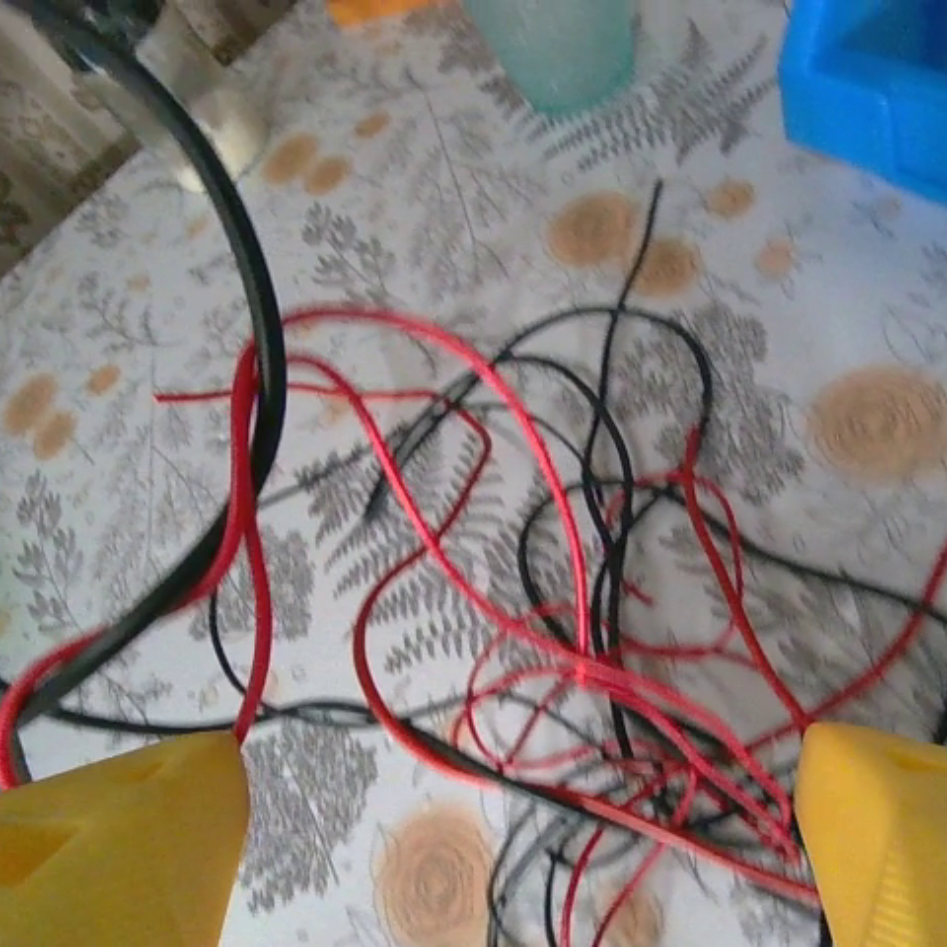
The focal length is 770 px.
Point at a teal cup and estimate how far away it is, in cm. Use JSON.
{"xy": [567, 50], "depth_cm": 33.2}
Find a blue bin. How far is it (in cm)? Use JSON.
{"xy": [898, 87], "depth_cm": 22.7}
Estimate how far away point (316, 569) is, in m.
0.30
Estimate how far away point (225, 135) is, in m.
0.44
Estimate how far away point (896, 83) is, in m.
0.23
